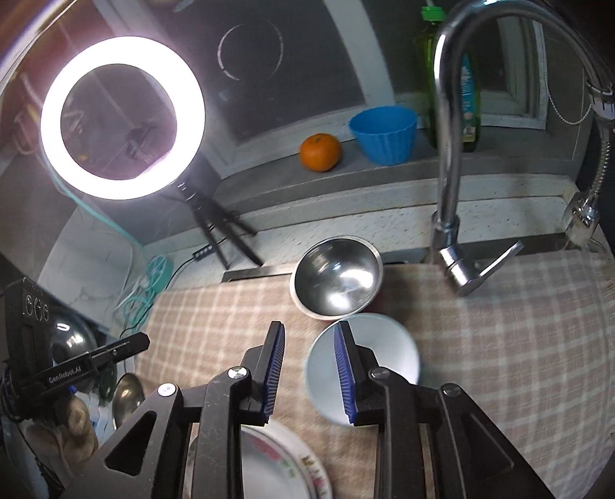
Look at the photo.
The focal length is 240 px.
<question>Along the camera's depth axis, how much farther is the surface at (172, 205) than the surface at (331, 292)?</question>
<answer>Close to 16.5cm.</answer>
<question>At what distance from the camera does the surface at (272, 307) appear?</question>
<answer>It's roughly 34.6cm from the lens.</answer>
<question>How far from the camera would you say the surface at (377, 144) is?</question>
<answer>Roughly 30.3cm.</answer>
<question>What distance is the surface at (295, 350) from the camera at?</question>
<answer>The depth is 29.4cm.</answer>
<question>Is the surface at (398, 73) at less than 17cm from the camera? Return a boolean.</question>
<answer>false</answer>
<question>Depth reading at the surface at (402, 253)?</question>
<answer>Roughly 34.6cm from the viewpoint.</answer>
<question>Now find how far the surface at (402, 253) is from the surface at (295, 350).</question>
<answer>My estimate is 21.4cm.</answer>
